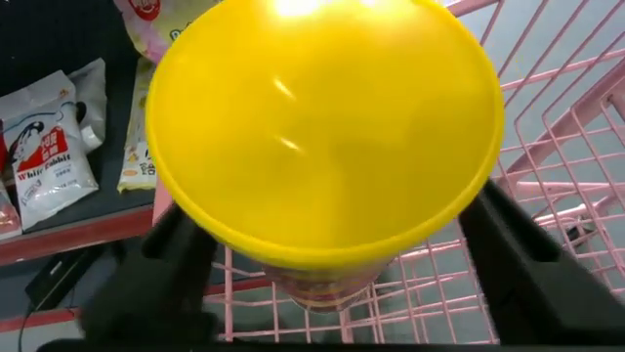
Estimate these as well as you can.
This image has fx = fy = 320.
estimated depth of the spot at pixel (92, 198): 18.5 inches.
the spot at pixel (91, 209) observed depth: 18.3 inches.
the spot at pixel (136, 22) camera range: 12.9 inches.
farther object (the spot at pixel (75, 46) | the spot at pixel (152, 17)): The spot at pixel (75, 46).
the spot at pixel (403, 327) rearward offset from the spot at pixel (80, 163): 10.4 inches.
